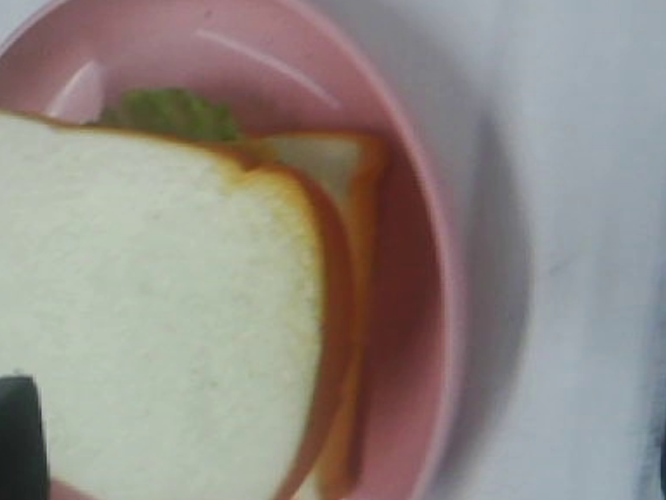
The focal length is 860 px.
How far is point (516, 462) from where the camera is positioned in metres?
0.25

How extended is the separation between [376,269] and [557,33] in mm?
84

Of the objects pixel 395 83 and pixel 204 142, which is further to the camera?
pixel 395 83

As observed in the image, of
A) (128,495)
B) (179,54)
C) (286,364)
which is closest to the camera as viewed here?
(286,364)

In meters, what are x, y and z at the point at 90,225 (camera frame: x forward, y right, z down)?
(0.248, -0.069, -0.007)

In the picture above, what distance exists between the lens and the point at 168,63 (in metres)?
0.28

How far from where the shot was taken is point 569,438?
0.807 ft

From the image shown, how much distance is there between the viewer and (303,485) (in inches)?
10.02

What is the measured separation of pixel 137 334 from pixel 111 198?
0.128ft

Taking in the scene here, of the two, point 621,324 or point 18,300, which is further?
point 18,300

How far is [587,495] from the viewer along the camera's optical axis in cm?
24.5

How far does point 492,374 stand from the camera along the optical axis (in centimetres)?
25.4

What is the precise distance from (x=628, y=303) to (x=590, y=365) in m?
0.02

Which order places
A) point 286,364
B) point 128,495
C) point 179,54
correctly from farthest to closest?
point 179,54
point 128,495
point 286,364

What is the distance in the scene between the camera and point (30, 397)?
121 millimetres

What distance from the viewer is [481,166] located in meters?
0.25

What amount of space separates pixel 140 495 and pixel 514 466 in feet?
0.35

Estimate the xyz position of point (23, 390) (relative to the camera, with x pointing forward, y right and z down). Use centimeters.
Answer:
(11.8, -4.1, 1.9)

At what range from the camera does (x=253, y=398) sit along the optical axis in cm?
23.1

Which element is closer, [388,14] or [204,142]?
[204,142]

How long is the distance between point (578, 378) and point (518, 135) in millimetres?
70

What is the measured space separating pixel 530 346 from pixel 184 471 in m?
0.10

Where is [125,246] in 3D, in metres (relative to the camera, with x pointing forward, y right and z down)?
(0.243, -0.058, -0.001)
